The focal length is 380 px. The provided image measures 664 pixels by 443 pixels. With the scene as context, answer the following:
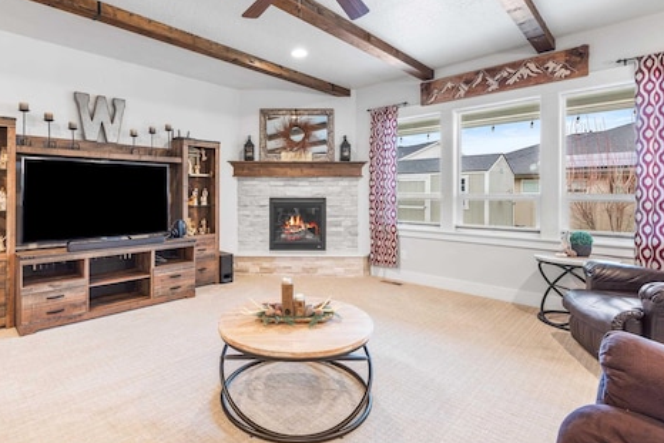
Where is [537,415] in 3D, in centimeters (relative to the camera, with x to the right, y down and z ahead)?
(108, 102, 224)

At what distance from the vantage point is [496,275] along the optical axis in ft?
14.7

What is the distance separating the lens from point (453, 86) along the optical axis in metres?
4.55

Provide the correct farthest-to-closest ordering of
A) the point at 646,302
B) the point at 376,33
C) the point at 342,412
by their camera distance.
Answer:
1. the point at 376,33
2. the point at 646,302
3. the point at 342,412

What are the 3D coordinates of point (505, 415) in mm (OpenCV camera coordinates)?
(907, 1027, 2228)

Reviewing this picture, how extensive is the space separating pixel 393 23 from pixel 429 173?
222 cm

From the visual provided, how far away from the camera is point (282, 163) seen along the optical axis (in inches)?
202

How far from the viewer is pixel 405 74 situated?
488 cm

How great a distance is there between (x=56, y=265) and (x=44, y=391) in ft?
5.45

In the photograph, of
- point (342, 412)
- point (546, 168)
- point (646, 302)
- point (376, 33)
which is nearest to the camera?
point (342, 412)

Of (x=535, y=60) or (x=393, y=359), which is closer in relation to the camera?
(x=393, y=359)

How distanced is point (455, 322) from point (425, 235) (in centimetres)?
155

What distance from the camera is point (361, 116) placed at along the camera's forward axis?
5.40 m

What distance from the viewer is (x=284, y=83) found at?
4.91 m

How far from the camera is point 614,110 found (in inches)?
153

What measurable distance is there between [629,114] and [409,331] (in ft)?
9.60

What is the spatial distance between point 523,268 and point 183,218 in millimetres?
3823

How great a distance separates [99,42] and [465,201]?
14.6 ft

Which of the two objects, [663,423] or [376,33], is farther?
[376,33]

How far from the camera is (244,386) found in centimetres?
234

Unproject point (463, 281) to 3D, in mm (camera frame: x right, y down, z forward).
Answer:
(1517, 683, 4719)

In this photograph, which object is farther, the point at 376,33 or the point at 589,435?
the point at 376,33

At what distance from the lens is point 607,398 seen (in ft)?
4.41
